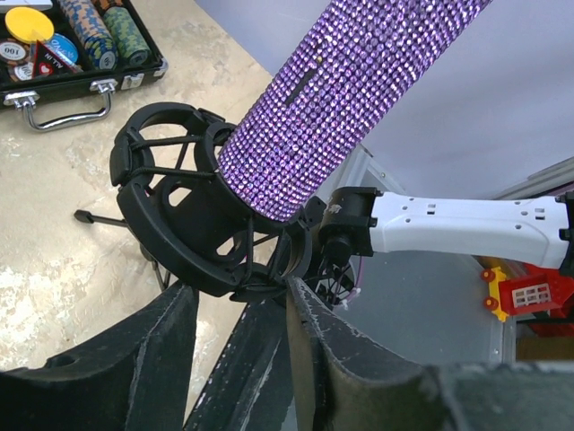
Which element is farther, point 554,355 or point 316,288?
point 554,355

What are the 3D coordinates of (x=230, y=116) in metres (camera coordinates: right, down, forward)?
(-0.093, -0.159, 0.616)

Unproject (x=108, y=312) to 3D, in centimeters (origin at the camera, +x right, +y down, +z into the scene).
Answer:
(-19.5, 10.6, 40.6)

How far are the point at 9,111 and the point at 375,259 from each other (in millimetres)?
577

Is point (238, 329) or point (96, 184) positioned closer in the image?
point (96, 184)

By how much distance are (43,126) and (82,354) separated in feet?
1.46

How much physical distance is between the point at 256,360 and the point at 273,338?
38 millimetres

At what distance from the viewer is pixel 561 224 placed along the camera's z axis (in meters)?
0.38

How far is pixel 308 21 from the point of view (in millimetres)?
648

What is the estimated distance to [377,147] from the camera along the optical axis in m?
0.78

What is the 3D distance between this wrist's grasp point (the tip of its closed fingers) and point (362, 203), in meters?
0.36

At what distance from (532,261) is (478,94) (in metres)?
0.34

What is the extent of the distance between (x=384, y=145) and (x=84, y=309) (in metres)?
0.60

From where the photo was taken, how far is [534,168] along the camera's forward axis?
687 mm

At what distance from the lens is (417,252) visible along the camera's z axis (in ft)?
2.53

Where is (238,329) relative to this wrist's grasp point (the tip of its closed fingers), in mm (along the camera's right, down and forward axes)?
(-46, 121, 341)

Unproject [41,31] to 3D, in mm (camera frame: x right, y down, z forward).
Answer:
(-298, -222, 446)

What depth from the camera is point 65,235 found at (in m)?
0.41

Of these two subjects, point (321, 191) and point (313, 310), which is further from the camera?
point (321, 191)

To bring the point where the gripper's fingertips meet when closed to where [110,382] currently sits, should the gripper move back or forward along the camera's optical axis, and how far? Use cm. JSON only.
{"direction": "back", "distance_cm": 9.1}

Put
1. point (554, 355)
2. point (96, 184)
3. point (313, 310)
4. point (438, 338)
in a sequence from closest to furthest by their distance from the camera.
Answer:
point (313, 310)
point (96, 184)
point (438, 338)
point (554, 355)

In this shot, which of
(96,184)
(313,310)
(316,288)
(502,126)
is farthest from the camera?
(502,126)

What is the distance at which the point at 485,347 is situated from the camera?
792 mm

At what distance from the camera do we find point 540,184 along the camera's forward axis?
0.68m

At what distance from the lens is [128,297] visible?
16.70 inches

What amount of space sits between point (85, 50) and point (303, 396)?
0.53 meters

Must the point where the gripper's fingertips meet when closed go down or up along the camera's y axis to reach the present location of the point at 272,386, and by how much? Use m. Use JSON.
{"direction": "down", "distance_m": 0.190}
